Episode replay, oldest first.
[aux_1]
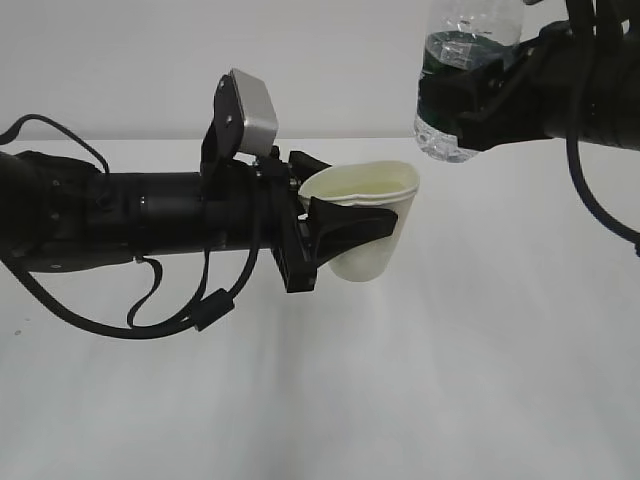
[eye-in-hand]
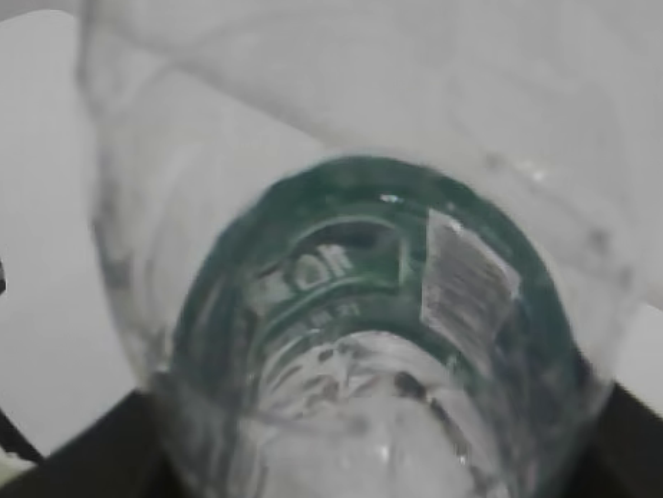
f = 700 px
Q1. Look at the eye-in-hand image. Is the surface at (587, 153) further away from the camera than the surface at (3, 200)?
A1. no

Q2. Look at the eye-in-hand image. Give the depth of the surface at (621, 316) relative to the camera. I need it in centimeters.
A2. approximately 48.4 centimeters

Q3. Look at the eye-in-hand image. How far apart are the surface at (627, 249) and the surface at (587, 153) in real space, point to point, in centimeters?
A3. approximately 7.5 centimeters

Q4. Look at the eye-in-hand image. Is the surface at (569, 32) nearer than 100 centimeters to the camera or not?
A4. yes

